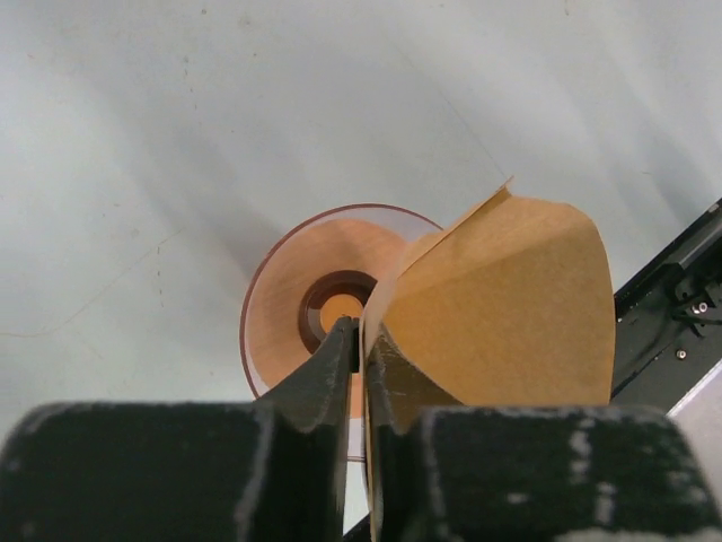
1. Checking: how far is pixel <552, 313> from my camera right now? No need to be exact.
The depth is 146 mm.
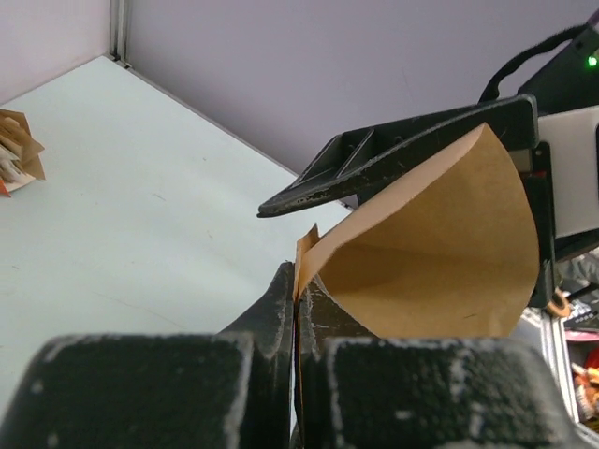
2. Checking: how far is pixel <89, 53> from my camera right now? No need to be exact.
The depth is 779 mm.
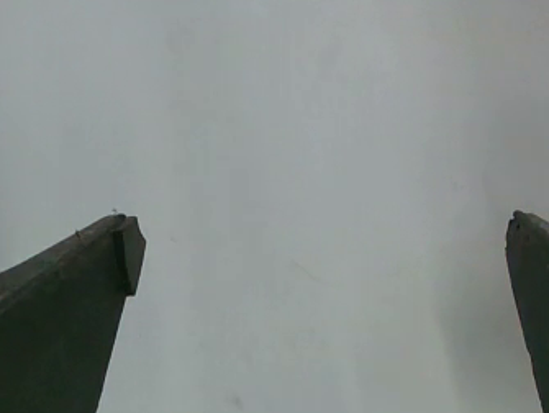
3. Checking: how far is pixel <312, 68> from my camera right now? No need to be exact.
The depth is 519 mm.
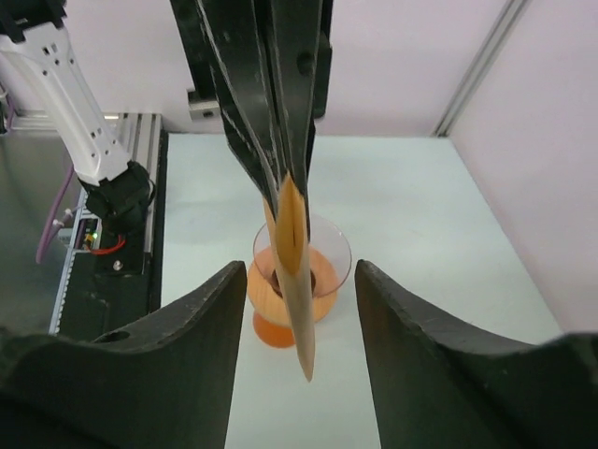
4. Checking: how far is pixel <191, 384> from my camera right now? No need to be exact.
The depth is 77 mm.
